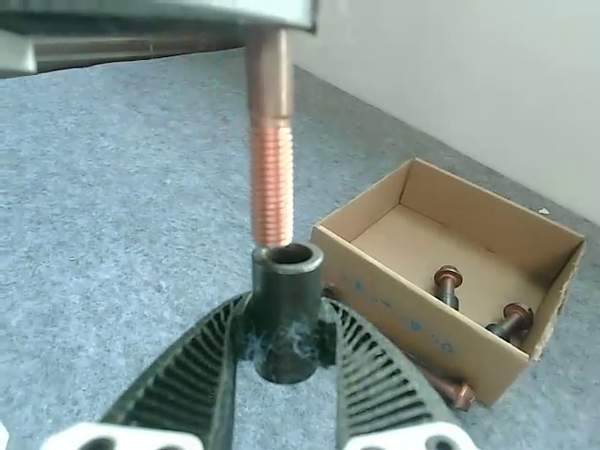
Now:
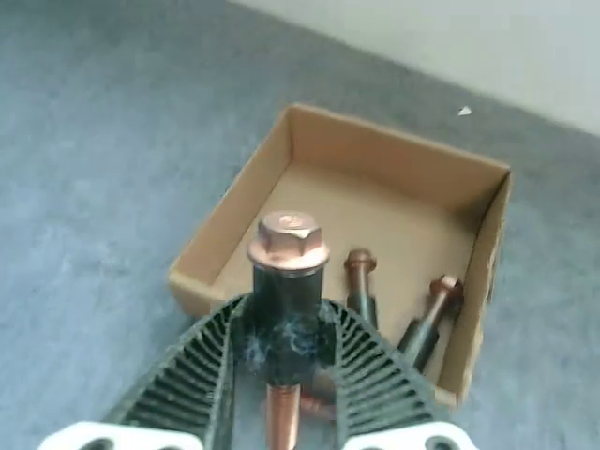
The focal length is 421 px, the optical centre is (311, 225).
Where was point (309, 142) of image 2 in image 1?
[418, 191]
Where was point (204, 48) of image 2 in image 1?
[337, 124]
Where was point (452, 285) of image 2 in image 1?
[525, 309]
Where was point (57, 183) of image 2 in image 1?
[216, 175]
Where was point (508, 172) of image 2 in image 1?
[582, 240]
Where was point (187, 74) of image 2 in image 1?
[321, 136]
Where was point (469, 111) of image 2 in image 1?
[547, 211]
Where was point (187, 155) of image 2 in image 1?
[314, 183]
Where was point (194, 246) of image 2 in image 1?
[332, 219]
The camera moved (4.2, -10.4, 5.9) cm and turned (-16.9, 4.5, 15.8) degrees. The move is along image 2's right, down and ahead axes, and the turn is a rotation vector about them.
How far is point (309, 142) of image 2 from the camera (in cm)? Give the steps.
In image 1: (418, 191)
Lens distortion: small
Corrected for the turn = (418, 191) rotated by (16.9, -4.5, -15.8) degrees = (359, 36)
Shift in y = 36 - 142 = -106 px
Pixels from centre = 36 - 225 = -189 px
Depth = (focal length × move down - pixels from centre × move ahead) / shift = (421 × (-10.4) - (-189) × 5.9) / (-106) = (-4378.4 - (-1115.1)) / (-106) = -3263.3 / (-106) = 30.8 cm
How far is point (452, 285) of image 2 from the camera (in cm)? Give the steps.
In image 1: (525, 309)
Lens distortion: small
Corrected for the turn = (525, 309) rotated by (16.9, -4.5, -15.8) degrees = (483, 129)
Shift in y = 129 - 285 = -156 px
Pixels from centre = 129 - 225 = -96 px
Depth = (focal length × move down - pixels from centre × move ahead) / shift = (421 × (-10.4) - (-96) × 5.9) / (-156) = (-4378.4 - (-566.4)) / (-156) = -3812 / (-156) = 24.4 cm
